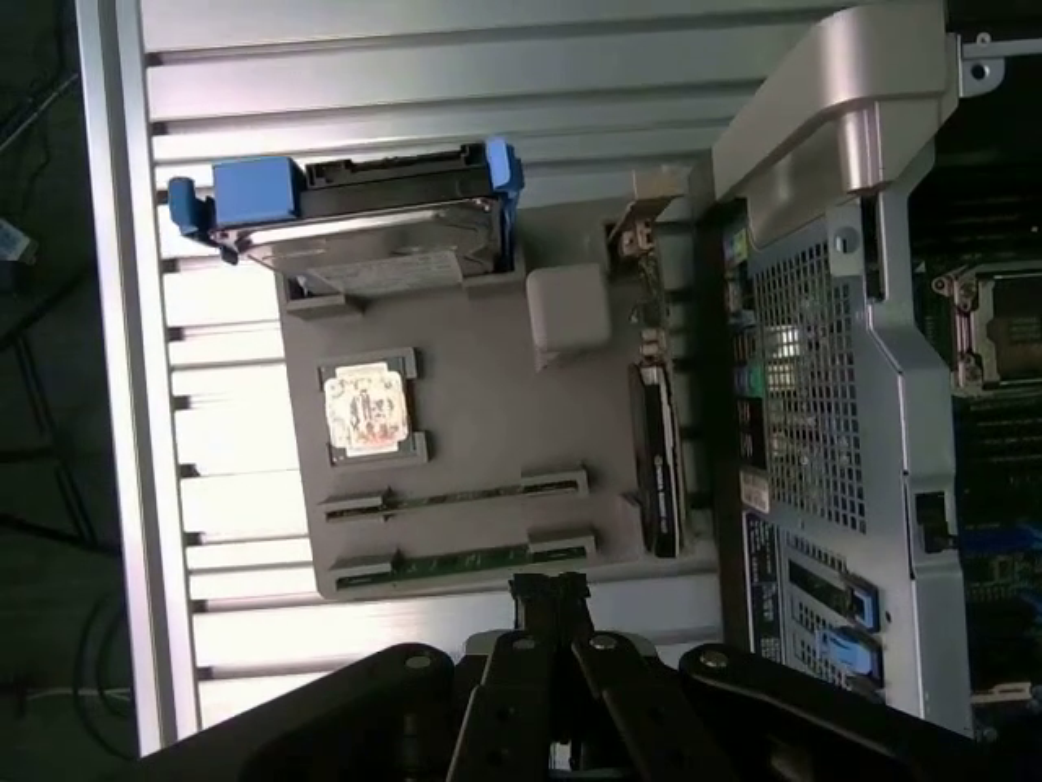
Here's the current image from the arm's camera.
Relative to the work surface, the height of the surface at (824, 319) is 4.6 inches.
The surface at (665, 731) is 11.3 inches above the work surface.
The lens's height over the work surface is 14.5 inches.
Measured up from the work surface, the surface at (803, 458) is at 3.5 inches.
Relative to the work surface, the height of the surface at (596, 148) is 0.0 inches.
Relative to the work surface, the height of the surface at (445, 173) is 6.0 inches.
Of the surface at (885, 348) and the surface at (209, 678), the surface at (885, 348) is higher.
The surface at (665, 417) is 3.0 inches above the work surface.
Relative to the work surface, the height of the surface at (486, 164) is 6.0 inches.
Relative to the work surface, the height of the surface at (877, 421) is 5.8 inches.
